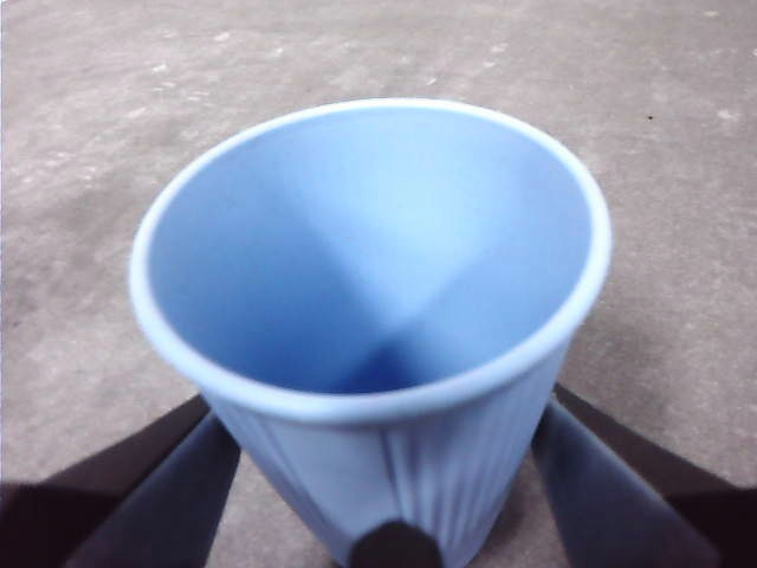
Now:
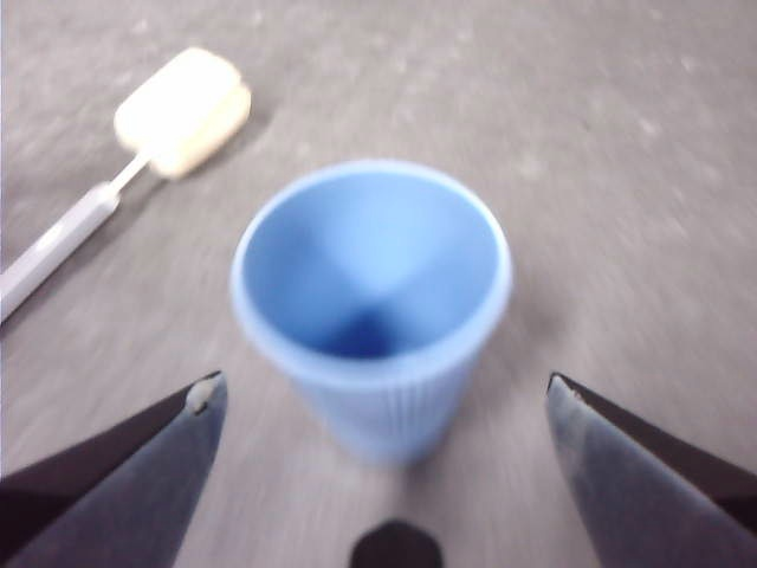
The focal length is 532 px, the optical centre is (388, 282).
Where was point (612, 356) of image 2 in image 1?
[737, 373]
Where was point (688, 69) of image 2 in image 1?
out of view
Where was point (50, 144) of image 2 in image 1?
[51, 176]
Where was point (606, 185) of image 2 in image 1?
[687, 175]
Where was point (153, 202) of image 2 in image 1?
hidden
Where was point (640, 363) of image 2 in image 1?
out of view
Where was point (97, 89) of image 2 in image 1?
[108, 124]
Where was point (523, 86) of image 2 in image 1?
[570, 87]
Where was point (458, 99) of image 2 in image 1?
[496, 105]
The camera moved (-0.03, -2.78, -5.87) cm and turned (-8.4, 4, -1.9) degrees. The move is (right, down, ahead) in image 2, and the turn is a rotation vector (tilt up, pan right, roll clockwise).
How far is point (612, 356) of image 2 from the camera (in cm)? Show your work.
Same point in image 1: (737, 373)
Lens distortion: small
With the camera's turn undone = (737, 373) rotated by (8.4, -4, 1.9) degrees = (680, 302)
Disparity in x = 680 − 612 = 68 px
Pixels from centre = 680 − 388 = 292 px
Depth = (focal length × move right − pixels from centre × move ahead) / disparity = (532 × (-0.03) − 292 × (-5.87)) / 68 = (-15.96 − (-1714.04)) / 68 = 1698.08 / 68 = 25.0 cm
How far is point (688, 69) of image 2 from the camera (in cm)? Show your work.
Same point in image 1: out of view, so can't triangulate
Estimated depth ≈ 37.9 cm
